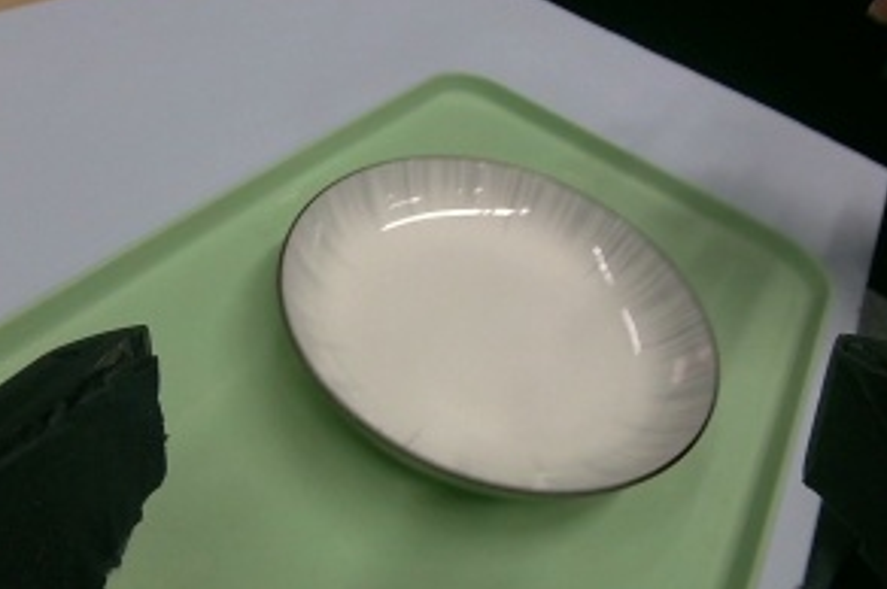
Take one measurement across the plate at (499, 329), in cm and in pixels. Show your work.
Real size ≈ 17.6 cm
Edges: (293, 226), (700, 429)
Size in pixels = √((700 - 293)² + (429 - 226)²) = 455 px
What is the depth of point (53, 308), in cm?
24.5
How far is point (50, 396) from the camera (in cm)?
6.8
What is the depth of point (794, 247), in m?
0.38
